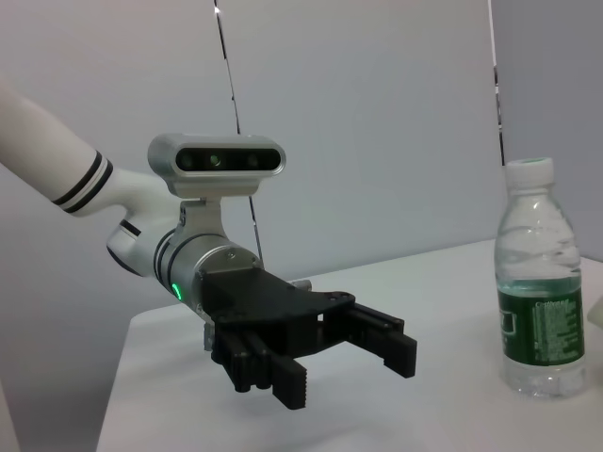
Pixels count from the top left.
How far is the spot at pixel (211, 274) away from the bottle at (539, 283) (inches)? approximately 9.2 in
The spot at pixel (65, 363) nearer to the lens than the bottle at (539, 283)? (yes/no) no
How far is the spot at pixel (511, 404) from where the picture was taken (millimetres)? approximately 433 mm
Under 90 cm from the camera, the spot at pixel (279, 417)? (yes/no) yes
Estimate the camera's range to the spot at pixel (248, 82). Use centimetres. approximately 80.7 cm
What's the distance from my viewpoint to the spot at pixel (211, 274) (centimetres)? approximately 40.5 cm
